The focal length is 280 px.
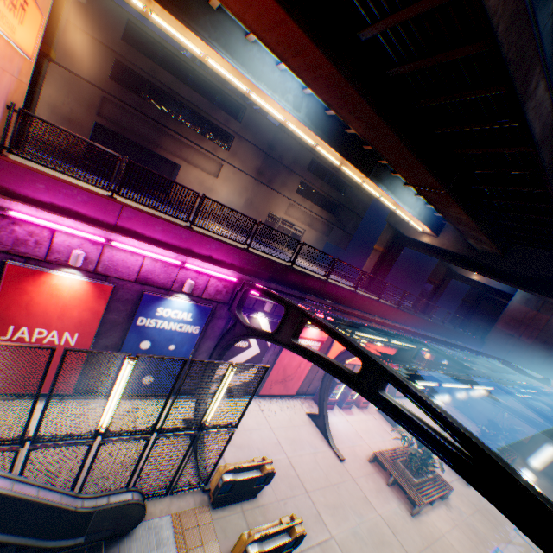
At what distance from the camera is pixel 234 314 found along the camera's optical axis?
1044 centimetres

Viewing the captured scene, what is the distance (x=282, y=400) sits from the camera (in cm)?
1550

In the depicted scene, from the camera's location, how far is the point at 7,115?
22.7 ft

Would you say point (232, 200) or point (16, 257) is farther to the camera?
point (232, 200)

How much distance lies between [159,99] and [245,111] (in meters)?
8.17

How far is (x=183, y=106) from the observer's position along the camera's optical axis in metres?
26.3

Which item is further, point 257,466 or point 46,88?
point 46,88

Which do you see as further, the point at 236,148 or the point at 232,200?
the point at 232,200

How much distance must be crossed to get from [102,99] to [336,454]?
3039 centimetres

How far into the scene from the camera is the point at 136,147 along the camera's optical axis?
2659 centimetres

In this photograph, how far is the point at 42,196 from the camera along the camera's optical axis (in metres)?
7.31

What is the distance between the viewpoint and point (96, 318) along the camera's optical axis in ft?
29.7

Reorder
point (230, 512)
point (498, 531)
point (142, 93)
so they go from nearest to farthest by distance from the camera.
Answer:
point (230, 512) → point (498, 531) → point (142, 93)

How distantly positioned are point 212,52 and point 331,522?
19170mm

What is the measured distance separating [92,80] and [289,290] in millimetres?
23961

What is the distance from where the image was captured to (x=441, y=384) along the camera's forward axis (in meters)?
6.96

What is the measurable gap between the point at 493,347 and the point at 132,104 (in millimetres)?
41056

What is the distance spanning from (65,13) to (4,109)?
34.7 ft

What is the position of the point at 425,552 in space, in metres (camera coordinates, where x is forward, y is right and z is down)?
(10.69, 5.76, 10.67)

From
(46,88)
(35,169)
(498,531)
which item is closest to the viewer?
(35,169)

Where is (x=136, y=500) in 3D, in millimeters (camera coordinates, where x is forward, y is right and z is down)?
(6828, -3446, 5537)

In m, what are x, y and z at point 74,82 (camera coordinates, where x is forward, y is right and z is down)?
(21.41, -15.62, -15.02)

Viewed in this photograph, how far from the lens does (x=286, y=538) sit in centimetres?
765
